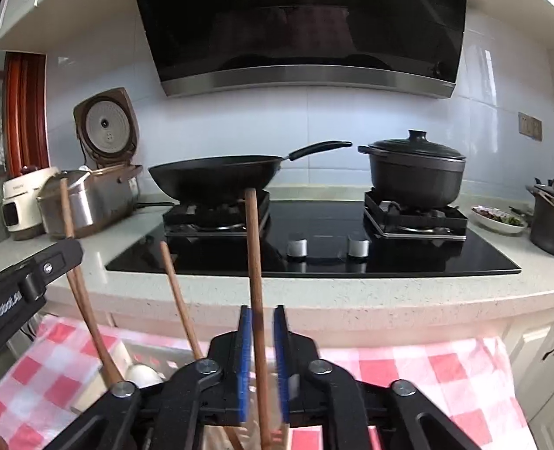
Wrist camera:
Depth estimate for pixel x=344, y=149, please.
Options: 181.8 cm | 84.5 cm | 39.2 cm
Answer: 84.5 cm
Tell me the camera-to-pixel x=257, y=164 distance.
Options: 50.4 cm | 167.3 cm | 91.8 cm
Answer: 50.4 cm
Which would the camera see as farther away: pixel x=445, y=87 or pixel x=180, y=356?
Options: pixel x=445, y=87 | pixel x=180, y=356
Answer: pixel x=445, y=87
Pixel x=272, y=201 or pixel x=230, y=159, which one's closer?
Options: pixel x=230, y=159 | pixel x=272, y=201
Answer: pixel x=230, y=159
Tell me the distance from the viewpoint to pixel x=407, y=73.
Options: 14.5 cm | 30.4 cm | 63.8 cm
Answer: 63.8 cm
